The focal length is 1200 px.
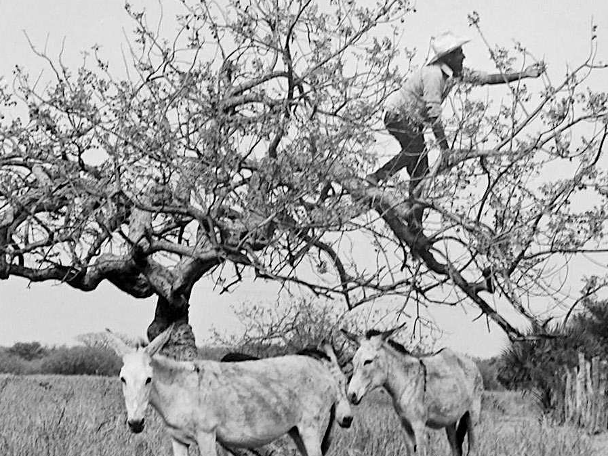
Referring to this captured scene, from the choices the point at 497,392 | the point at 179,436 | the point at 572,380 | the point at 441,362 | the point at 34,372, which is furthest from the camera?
the point at 34,372

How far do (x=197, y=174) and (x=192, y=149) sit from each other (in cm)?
35

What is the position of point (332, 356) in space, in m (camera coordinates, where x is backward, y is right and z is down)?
(-10.44, 0.25, 1.12)

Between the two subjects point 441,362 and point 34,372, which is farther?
point 34,372

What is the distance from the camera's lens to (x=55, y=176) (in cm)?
1106

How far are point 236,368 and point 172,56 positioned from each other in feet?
9.66

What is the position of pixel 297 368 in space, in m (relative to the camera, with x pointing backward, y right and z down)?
(-10.26, -0.06, 1.20)

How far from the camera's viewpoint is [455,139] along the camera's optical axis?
10.2 metres

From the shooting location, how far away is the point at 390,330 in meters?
10.8

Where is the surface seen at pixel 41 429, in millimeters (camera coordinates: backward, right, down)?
(-12826, -2826, 2162)

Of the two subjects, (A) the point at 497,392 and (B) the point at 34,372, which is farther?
(B) the point at 34,372

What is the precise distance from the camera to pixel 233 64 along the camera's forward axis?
10897 millimetres

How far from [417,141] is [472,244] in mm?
1194

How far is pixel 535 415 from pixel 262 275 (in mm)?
16334

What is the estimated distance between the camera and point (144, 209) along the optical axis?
408 inches

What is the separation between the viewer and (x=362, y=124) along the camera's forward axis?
33.4 feet

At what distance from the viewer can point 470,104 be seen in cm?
1013

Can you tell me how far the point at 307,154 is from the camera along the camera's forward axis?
10059 mm

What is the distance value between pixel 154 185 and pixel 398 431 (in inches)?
251

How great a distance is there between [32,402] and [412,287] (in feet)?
41.2

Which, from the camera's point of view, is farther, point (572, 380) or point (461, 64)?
point (572, 380)

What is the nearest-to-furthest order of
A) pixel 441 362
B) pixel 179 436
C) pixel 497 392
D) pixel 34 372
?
pixel 179 436, pixel 441 362, pixel 497 392, pixel 34 372

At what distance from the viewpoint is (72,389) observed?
2648cm
